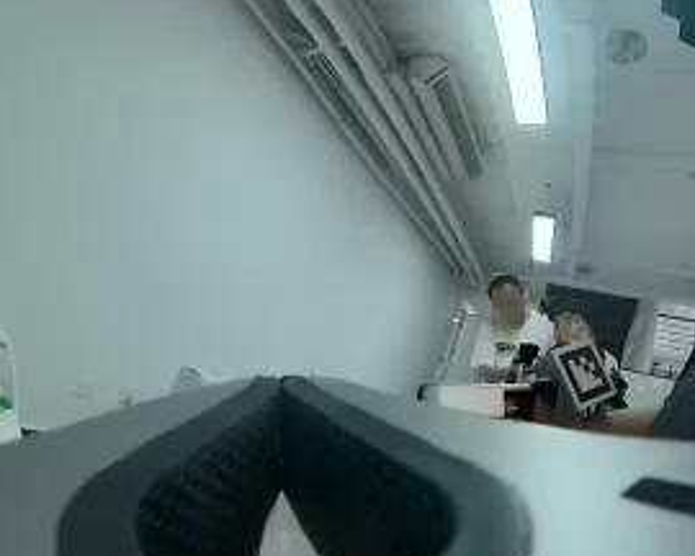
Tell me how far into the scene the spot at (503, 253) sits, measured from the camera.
Depth: 6.43 metres.
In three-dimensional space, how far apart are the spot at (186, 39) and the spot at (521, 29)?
Straight line: 2.20 metres.
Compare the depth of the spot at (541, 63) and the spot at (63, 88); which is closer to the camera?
The spot at (63, 88) is nearer the lens.
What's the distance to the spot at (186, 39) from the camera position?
About 2.10 metres.
